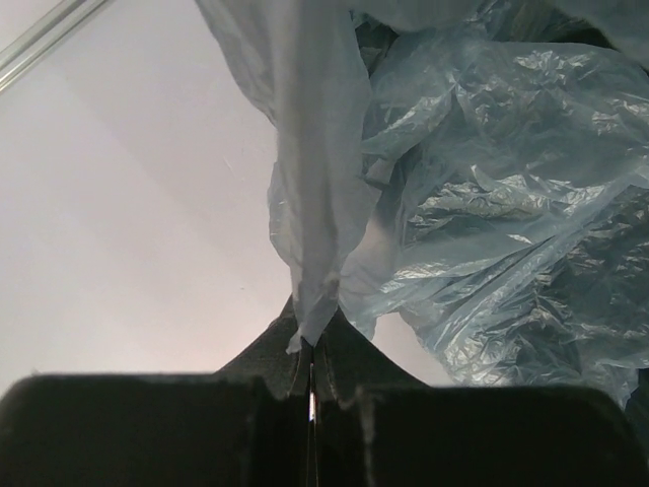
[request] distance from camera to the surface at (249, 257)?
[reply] about 0.747 m
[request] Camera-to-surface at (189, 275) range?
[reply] about 0.738 m
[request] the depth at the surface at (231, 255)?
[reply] about 0.743 m
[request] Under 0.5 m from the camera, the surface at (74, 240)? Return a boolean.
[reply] false
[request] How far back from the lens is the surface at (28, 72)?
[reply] about 0.682 m
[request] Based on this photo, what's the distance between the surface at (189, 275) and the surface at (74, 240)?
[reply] about 0.194 m
